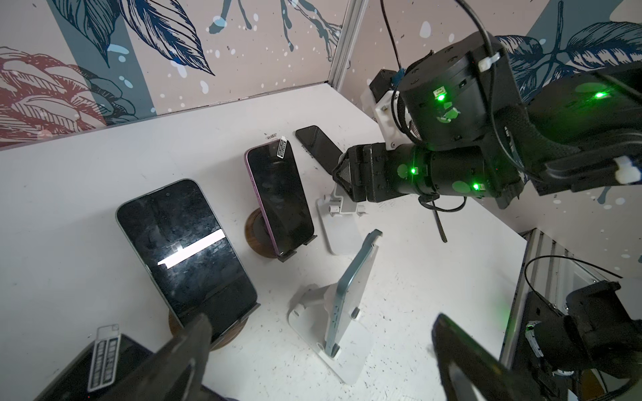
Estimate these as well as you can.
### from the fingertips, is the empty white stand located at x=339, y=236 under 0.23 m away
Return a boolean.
False

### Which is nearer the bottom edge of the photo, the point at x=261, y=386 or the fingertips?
The point at x=261, y=386

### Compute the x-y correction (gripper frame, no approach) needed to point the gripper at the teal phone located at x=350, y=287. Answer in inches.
Right by 1.0 in / down by 2.1 in

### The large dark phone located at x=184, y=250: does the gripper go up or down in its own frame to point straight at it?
Down

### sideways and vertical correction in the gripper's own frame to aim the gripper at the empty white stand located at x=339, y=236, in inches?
Right by 1.5 in / down by 6.1 in

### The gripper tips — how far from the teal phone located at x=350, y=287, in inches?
3.6 in

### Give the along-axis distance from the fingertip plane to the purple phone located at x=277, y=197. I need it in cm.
21.3 cm

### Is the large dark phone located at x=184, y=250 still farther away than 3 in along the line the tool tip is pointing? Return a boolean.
True

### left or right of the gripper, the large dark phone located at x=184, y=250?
Left

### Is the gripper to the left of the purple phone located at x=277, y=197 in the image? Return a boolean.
False

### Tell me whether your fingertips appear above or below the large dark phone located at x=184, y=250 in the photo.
Below

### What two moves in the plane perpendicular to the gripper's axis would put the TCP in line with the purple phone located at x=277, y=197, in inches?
Left by 2.1 in / down by 2.1 in

